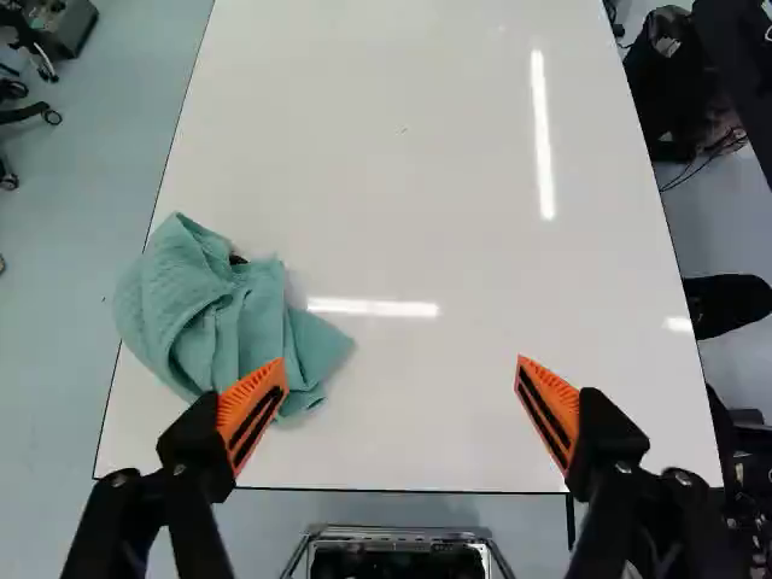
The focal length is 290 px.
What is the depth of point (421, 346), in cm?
28.7
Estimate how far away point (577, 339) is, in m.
0.293
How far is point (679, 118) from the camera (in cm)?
110.6
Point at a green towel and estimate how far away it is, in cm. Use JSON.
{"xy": [202, 319], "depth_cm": 23.2}
